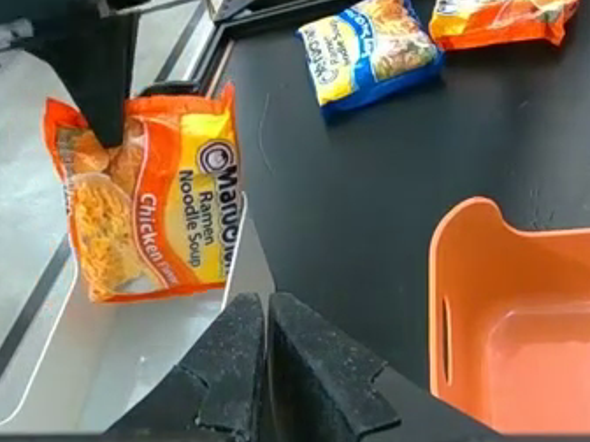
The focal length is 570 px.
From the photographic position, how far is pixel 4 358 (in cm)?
167.4

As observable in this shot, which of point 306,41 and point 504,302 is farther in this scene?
point 306,41

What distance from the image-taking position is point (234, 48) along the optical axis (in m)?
0.67

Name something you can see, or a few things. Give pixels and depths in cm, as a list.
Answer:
- held packet (146, 195): 31.5 cm

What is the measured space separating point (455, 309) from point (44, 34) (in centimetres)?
24.8

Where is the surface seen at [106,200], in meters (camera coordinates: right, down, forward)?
(-0.108, -0.011, 0.312)

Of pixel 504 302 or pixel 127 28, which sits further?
pixel 504 302

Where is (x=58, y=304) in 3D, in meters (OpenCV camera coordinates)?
(-0.774, 0.275, 1.776)

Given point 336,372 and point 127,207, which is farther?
point 127,207

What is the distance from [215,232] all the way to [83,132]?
0.308ft

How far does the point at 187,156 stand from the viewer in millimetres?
310

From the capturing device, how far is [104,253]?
327 mm

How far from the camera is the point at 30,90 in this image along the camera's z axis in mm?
3045

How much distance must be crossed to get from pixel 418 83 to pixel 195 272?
28.5 centimetres

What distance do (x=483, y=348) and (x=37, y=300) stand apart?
179.3 cm

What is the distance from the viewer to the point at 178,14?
3.07m

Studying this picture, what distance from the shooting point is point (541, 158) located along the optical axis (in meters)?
0.42

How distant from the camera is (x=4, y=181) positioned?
7.981ft
